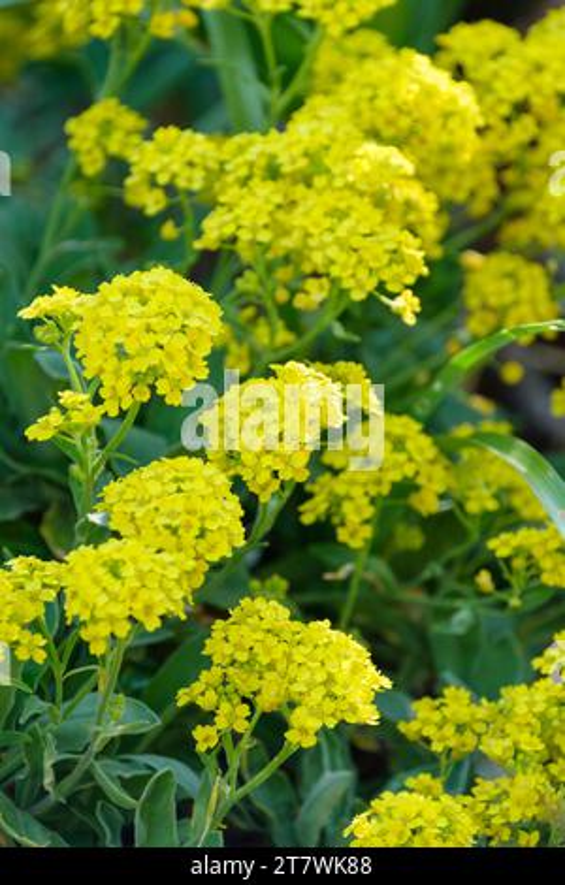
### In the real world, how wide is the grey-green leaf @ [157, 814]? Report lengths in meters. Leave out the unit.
0.008

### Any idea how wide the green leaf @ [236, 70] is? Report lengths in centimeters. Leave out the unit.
1.0

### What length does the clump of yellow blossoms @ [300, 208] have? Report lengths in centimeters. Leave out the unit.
7.3

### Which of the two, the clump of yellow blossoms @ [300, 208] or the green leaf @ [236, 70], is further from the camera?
green leaf

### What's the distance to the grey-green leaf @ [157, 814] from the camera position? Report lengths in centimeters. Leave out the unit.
53.1

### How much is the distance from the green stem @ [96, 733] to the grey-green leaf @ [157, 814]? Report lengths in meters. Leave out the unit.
0.024

